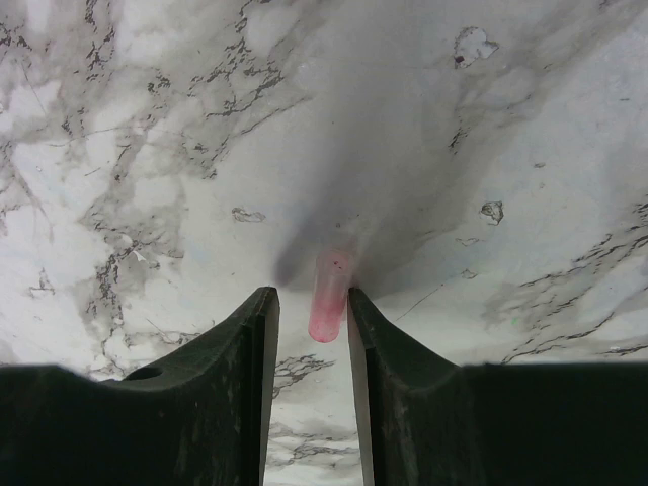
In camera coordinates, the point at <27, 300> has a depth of 218 millimetres.
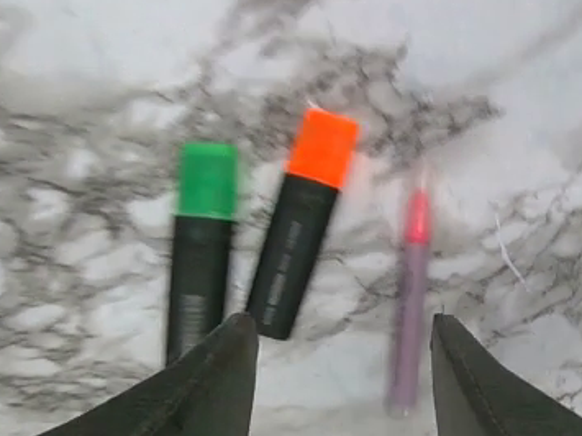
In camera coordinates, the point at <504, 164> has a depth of 305 millimetres.
